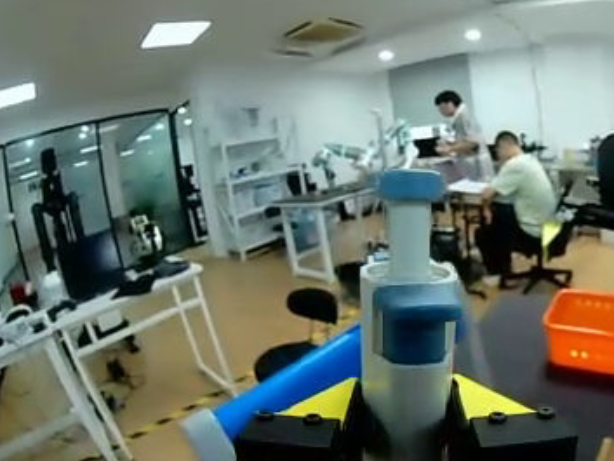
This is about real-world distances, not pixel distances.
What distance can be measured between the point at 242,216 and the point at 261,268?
744 millimetres

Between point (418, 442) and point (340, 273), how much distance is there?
2734 mm

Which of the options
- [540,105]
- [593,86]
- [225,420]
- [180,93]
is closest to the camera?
[225,420]

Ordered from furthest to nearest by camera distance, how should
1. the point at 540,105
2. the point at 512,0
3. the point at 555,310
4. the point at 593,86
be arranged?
the point at 540,105 > the point at 593,86 > the point at 512,0 > the point at 555,310

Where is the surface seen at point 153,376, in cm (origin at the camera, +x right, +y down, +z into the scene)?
(-107.6, 93.4, 219.6)

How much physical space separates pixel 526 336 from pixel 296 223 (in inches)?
153.07

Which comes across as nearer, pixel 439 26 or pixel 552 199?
pixel 552 199

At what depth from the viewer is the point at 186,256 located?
5.366m

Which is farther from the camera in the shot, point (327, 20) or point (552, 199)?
point (327, 20)

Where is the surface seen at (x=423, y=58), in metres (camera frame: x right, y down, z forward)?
(1.759, -2.847, 5.356)

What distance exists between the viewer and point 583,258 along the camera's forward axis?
2.575 metres

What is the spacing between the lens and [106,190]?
16.267ft

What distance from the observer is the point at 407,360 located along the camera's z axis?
84 millimetres

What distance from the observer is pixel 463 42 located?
4.380 m

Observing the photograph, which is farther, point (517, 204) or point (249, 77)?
point (249, 77)

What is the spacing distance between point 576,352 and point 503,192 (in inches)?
74.59

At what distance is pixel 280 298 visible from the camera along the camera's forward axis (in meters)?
3.191

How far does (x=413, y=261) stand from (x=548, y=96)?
18.472ft

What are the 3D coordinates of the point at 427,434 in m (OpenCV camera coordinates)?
(0.030, 0.056, 0.086)

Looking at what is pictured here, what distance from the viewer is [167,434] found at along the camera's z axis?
161.8 centimetres

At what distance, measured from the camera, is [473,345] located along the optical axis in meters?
0.350

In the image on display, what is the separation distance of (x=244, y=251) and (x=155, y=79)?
2.755 metres

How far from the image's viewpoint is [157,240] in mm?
1713
